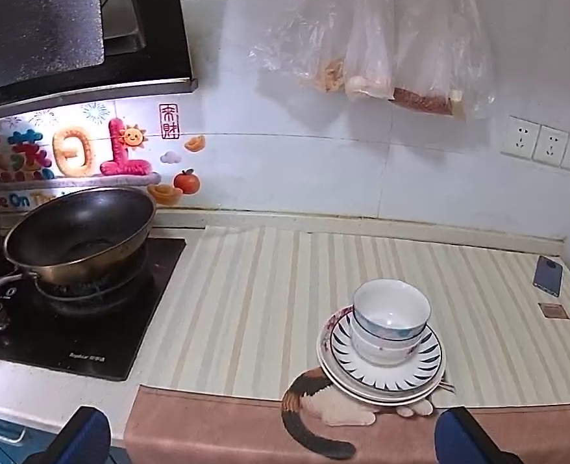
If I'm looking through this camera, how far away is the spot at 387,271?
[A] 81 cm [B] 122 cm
[A] 81 cm
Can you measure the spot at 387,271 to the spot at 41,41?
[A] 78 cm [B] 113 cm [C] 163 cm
[A] 78 cm
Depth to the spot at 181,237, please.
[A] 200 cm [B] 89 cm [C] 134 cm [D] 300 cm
[B] 89 cm
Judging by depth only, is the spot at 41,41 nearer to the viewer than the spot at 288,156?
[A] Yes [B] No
[A] Yes
